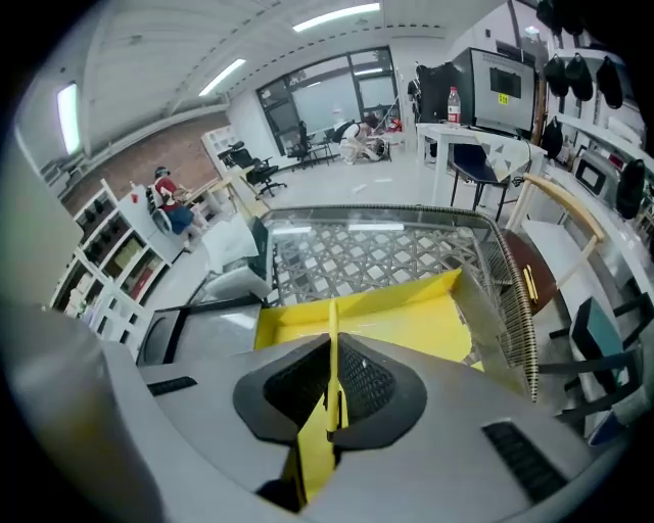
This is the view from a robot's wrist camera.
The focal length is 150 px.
**Depth check: is the open yellow box at (409, 317) in front of the point at (207, 142) from the camera's point of view?**
Yes.

**What depth does the camera see the point at (193, 240) at? Use cm. No need to be exact. Reply in plain English.**
About 245 cm.

**Which has the lower depth value, the point at (473, 231) or the point at (363, 198)? Reply in plain English.**
That would be the point at (473, 231).

